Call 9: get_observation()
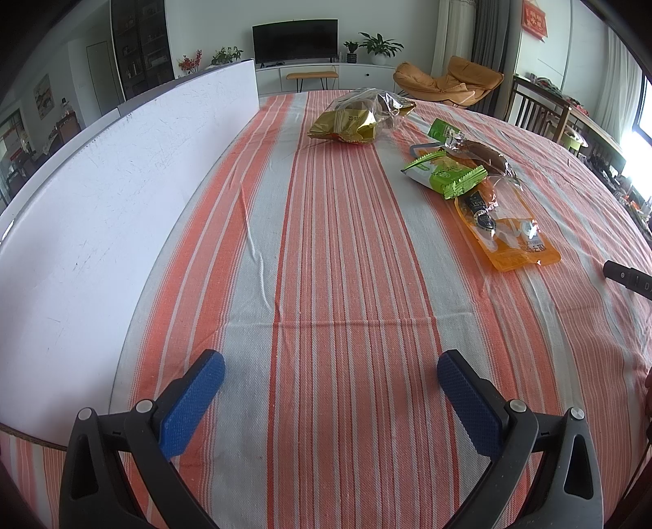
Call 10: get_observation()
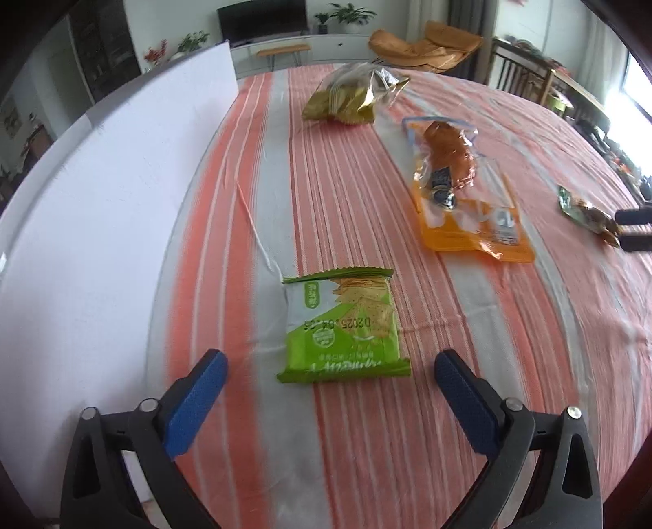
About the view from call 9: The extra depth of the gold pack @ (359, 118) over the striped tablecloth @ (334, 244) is 5 cm.
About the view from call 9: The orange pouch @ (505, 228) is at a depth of 16 cm.
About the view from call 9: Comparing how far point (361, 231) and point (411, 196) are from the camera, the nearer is point (361, 231).
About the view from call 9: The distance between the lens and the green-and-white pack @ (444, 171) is 18 cm.
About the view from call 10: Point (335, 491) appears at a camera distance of 8 cm.
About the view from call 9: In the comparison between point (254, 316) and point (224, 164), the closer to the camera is point (254, 316).
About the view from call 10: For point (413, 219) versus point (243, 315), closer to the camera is point (243, 315).
